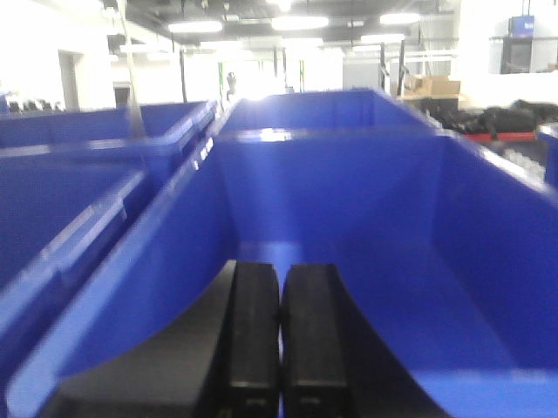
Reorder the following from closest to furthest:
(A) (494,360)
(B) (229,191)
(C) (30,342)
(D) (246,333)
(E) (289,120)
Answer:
(D) (246,333), (C) (30,342), (A) (494,360), (B) (229,191), (E) (289,120)

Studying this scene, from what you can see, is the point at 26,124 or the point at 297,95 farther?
the point at 297,95

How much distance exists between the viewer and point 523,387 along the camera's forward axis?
0.183 metres

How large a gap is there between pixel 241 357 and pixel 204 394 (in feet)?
0.071

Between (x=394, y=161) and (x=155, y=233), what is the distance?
1.264 ft

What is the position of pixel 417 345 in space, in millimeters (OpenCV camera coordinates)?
(150, 158, 437)

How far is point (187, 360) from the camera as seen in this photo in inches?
2.78

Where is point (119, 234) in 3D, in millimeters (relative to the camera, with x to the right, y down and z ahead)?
(-135, 41, 391)

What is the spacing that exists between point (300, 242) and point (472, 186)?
0.819 feet

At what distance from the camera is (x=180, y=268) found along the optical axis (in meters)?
0.391

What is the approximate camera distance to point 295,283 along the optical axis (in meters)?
0.103

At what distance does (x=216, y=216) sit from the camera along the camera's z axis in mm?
554

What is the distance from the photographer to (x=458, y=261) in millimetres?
542

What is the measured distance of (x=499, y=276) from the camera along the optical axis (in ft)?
1.449

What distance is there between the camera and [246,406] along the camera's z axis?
0.254 ft

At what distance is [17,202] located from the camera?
51.3cm

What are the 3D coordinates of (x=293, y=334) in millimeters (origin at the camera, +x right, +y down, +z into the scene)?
(5, 29, 85)

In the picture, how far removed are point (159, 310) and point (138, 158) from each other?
0.232 m

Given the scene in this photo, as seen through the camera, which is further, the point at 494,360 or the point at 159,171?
the point at 159,171

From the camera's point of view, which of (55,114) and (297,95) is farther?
(297,95)

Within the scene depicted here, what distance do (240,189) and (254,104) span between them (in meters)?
0.460

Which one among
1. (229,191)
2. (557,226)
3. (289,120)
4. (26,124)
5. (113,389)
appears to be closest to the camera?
(113,389)

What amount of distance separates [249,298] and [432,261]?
1.767 ft
